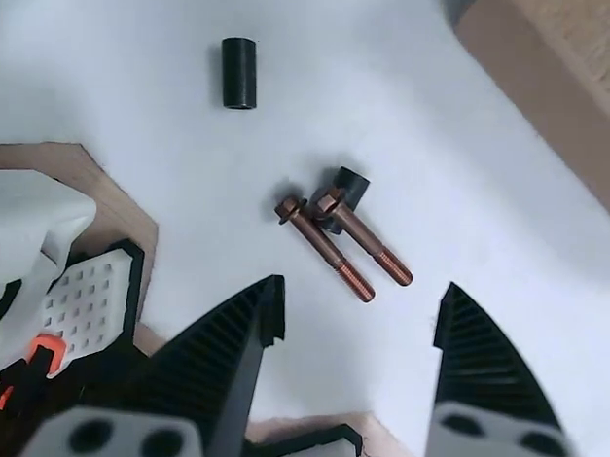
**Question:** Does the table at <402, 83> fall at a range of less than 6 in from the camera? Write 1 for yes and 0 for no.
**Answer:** 0

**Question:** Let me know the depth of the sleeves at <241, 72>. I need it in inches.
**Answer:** Somewhere near 8.6 in.

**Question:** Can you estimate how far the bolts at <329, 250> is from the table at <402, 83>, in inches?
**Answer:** About 3.7 in, straight-line.

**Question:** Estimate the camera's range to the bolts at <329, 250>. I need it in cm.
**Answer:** Estimated at 23.0 cm.

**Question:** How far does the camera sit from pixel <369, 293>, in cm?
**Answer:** Roughly 23.7 cm from the viewpoint.

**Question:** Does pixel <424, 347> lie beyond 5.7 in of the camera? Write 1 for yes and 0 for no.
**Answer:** 1

